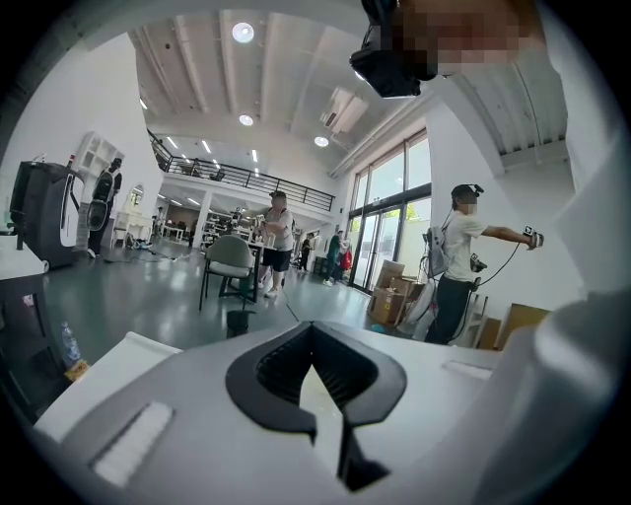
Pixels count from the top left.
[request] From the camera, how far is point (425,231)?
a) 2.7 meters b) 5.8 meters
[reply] a)
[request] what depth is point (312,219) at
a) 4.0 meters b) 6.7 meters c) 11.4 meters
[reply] b)
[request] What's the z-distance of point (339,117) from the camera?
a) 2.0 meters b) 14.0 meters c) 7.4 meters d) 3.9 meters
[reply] d)
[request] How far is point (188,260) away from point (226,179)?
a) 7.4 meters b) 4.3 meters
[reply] b)
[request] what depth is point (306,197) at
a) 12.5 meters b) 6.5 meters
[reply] b)
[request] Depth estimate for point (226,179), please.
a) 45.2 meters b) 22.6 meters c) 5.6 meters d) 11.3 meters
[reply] c)
